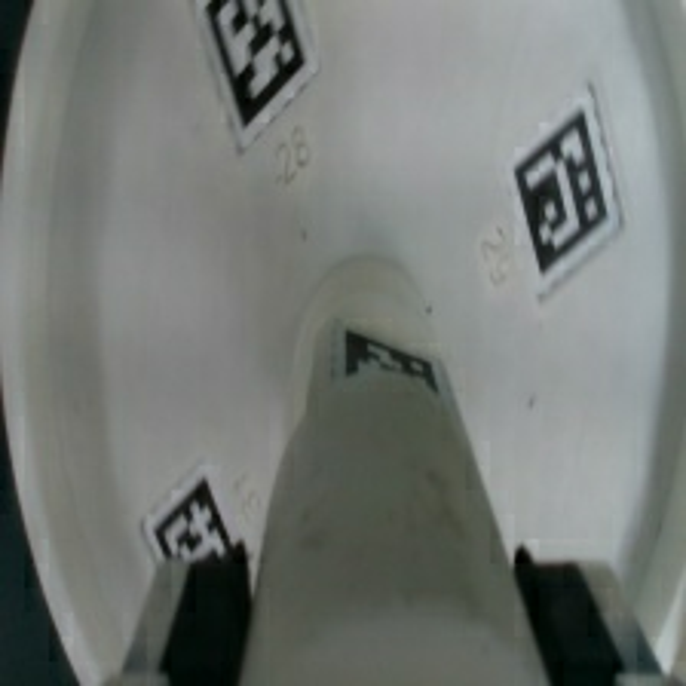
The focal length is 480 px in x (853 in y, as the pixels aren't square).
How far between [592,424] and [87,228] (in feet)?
0.519

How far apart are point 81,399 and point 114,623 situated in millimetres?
45

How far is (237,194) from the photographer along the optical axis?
0.144 m

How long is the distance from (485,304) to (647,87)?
0.056 meters

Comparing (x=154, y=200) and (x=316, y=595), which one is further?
(x=154, y=200)

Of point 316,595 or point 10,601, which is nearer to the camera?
point 316,595

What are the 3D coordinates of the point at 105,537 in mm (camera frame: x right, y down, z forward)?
(-79, 37, 159)

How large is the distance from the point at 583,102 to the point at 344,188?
7.0 cm

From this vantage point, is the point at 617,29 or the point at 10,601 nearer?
the point at 617,29

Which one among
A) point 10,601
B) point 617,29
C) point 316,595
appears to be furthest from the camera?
point 10,601

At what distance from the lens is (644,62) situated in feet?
0.448

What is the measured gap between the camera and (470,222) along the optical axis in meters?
0.145

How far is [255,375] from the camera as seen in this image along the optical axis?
0.153m

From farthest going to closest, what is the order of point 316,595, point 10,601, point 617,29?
point 10,601, point 617,29, point 316,595

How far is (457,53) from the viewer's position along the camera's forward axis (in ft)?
0.452

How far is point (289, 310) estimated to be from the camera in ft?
0.490

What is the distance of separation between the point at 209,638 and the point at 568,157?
121mm

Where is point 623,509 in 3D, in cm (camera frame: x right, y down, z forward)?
(8.9, 3.1, 15.7)

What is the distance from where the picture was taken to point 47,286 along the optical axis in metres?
0.144

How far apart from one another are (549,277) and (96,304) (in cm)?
13.8

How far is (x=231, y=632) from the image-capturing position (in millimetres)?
81

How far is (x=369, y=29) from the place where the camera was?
5.39 inches

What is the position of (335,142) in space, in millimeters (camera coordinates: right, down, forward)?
(-4, -32, 142)
